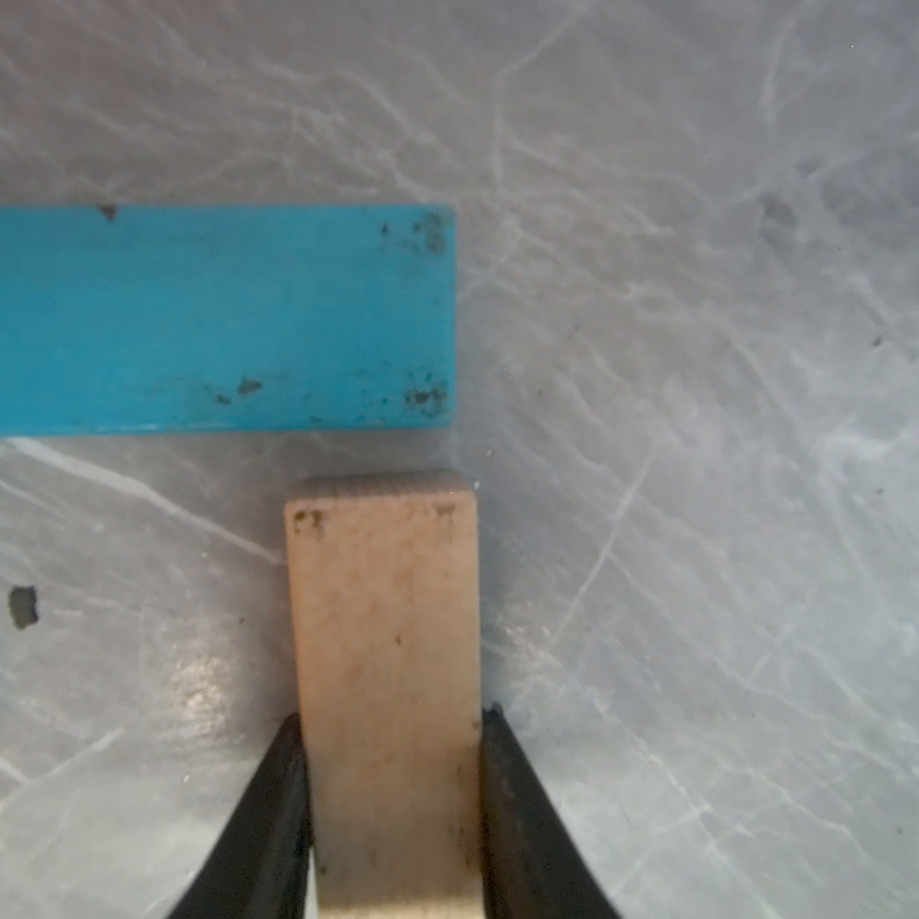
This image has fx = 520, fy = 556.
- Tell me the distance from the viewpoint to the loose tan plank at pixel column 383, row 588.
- Around 78 mm.
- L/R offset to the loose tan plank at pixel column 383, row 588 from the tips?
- 3 mm to the left.
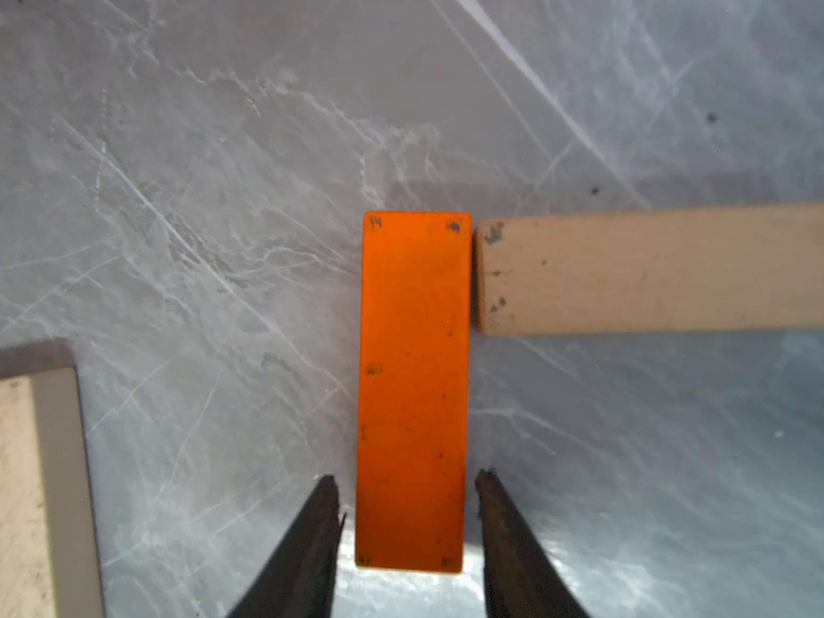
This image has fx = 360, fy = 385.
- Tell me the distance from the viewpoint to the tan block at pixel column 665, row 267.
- Around 90 mm.
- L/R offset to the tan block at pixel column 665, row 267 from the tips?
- 64 mm to the right.
